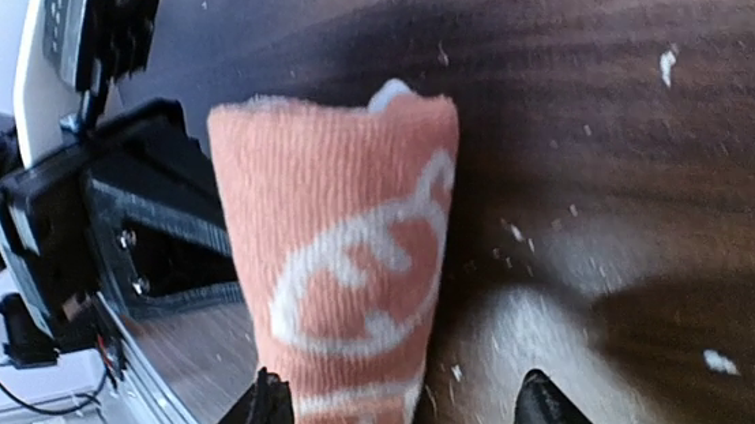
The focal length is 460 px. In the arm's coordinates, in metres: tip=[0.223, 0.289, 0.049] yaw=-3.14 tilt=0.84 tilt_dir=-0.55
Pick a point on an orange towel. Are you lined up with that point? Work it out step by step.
Orange towel: at (337, 192)
Where the gripper would land if lowered straight down: (496, 341)
Offset right in the image ~ -0.008 m
Offset up in the image ~ 0.046 m
Image right, in the arm's axes = (cos(yaw), sin(yaw)) = (cos(-3.14), sin(-3.14)) = (-1.000, -0.002)
Image up, in the arm's axes = (-sin(yaw), cos(yaw)) = (0.002, -1.000)
Move = offset right * image right + offset up * image up = -0.008 * (-1.000, -0.002) + 0.046 * (0.002, -1.000) = (0.008, -0.046) m
New position = tip + move = (0.223, 0.289) + (0.008, -0.046) = (0.231, 0.243) m
Distance to move = sqrt(0.008**2 + (-0.046)**2) = 0.047 m
Lined up (within 0.02 m)? 0.047 >= 0.02, so no
